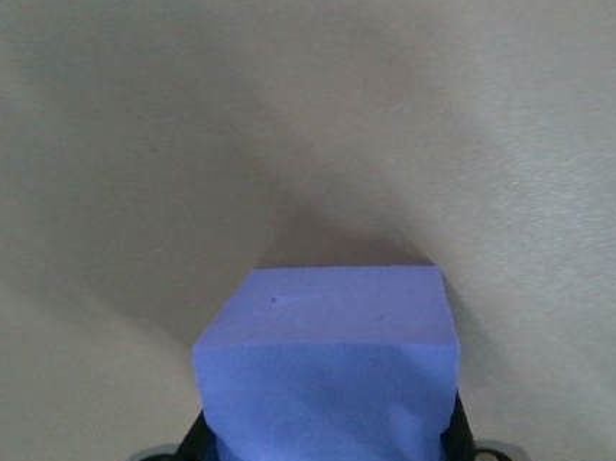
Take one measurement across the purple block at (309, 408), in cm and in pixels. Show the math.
True size ≈ 5.5 cm
Edges: (204, 408), (451, 408)
Size in the image = 451 - 204 = 247 px
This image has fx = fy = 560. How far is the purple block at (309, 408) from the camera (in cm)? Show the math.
Depth = focal length * true size / size in the image = 560 * 5.5 / 247 = 12.5 cm
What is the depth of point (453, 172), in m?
0.169
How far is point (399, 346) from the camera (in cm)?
12.1
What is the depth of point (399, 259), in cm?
17.6
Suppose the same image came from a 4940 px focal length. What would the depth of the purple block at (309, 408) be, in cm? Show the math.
Depth = focal length * true size / size in the image = 4940 * 5.5 / 247 = 110.0 cm
